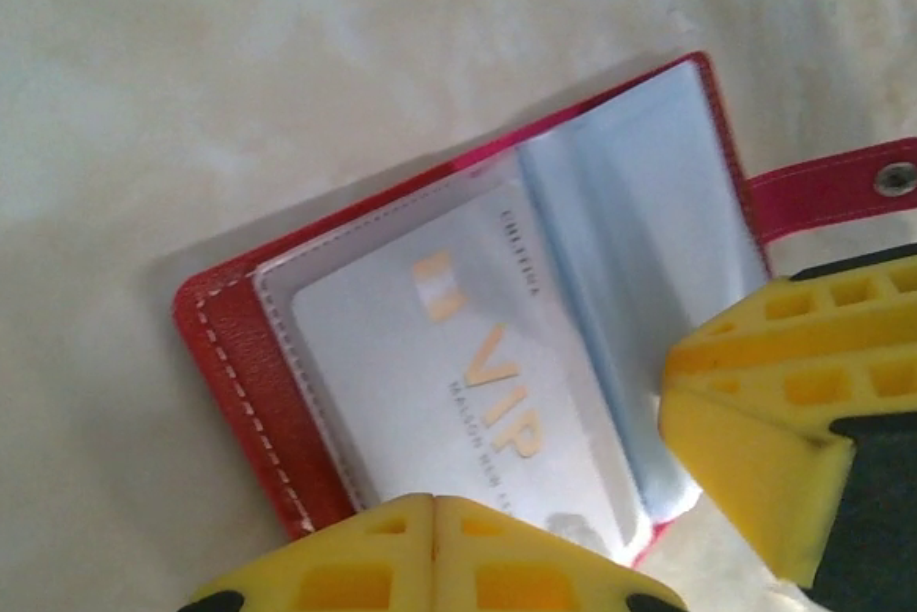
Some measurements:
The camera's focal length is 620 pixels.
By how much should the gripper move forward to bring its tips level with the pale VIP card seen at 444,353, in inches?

~0.9 in

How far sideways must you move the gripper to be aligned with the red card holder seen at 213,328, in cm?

3.2 cm to the left

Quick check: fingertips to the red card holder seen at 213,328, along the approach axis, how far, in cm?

~1.0 cm

